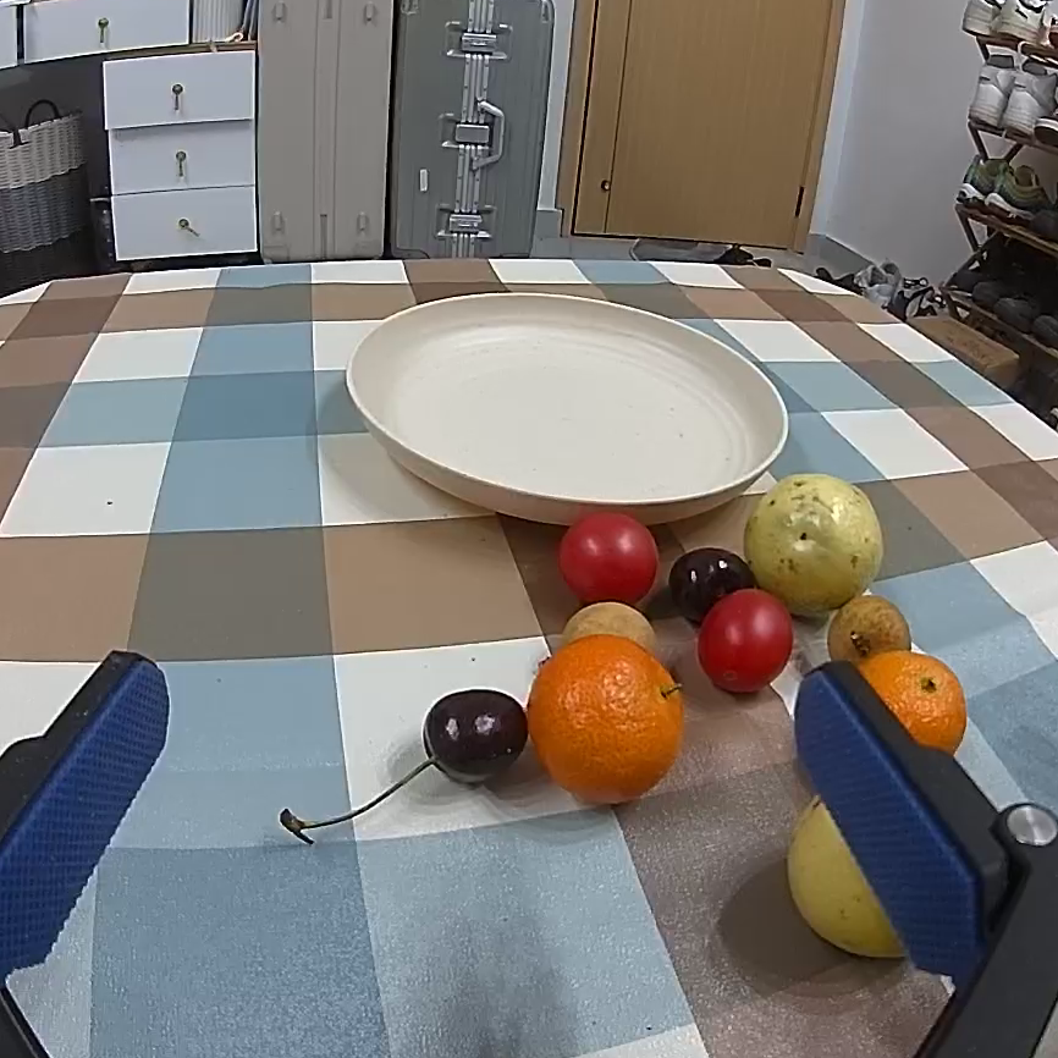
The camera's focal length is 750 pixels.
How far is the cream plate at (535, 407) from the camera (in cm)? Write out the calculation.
Physical size ≈ 23.5 cm
Edges: (357, 408), (784, 408)
Size in pixels = 784 - 357 = 427 px
Distance = focal length × physical size / size in pixels = 750 × 23.5 / 427 = 41.3 cm
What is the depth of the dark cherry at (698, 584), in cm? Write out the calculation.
Physical size ≈ 3.2 cm
Edges: (674, 602), (739, 556)
Size in pixels = √((739 - 674)² + (602 - 556)²) = 80 px
Distance = focal length × physical size / size in pixels = 750 × 3.2 / 80 = 30.0 cm
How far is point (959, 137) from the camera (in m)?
2.021
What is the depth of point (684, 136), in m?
2.648
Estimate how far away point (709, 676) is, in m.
0.260
